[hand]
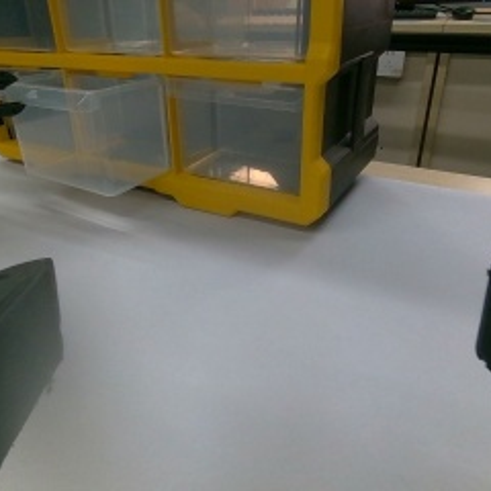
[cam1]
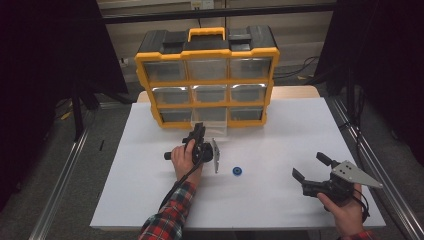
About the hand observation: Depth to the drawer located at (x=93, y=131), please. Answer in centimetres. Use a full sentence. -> The range from the camera to the drawer located at (x=93, y=131) is 30.8 cm.
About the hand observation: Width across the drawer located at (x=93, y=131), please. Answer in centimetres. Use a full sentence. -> To fit around the drawer located at (x=93, y=131), the fingers should spread 11.9 cm.
